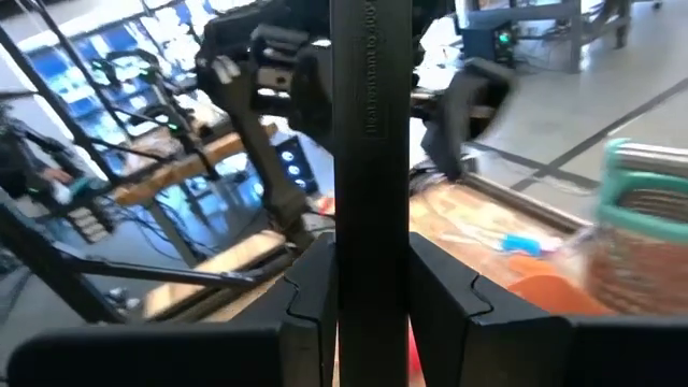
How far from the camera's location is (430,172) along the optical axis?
2.688ft

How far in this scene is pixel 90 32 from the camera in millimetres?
3715

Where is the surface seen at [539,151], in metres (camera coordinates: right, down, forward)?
(1.255, -0.252, 2.225)

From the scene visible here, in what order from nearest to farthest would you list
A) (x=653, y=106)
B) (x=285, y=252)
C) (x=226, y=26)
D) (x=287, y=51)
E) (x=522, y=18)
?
(x=287, y=51), (x=226, y=26), (x=285, y=252), (x=653, y=106), (x=522, y=18)

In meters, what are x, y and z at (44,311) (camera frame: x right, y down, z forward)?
(-2.132, 0.865, 2.486)

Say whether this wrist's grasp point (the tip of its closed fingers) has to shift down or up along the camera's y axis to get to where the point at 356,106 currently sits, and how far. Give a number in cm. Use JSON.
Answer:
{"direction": "up", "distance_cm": 3.9}

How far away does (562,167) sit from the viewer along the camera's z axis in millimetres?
2008

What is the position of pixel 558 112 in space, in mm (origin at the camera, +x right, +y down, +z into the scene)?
(1585, -573, 2552)

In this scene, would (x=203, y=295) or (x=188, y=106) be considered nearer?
(x=203, y=295)

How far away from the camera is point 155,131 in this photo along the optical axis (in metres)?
2.298

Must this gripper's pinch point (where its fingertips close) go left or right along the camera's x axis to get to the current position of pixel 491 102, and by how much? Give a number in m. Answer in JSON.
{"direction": "right", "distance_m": 0.099}

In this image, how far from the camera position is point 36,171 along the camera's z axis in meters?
1.525

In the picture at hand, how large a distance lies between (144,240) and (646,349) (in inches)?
76.94

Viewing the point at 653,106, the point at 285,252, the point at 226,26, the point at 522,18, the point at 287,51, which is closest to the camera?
the point at 287,51

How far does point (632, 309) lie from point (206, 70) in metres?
0.599

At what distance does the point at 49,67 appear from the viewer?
320.1cm

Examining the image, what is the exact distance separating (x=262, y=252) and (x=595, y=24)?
11.919ft

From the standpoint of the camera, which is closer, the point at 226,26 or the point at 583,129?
the point at 226,26

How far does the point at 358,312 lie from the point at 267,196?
0.574 meters

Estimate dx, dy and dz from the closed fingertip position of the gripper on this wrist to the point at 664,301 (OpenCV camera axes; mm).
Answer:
(306, 91, 232)

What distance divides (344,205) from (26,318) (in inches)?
134.11

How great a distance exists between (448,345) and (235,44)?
0.473m

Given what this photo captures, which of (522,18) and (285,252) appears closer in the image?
(285,252)

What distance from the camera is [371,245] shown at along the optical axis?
0.093 m

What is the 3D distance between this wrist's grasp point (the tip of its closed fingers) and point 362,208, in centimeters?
2.3

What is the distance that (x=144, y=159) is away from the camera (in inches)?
69.03

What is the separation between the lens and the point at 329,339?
0.075m
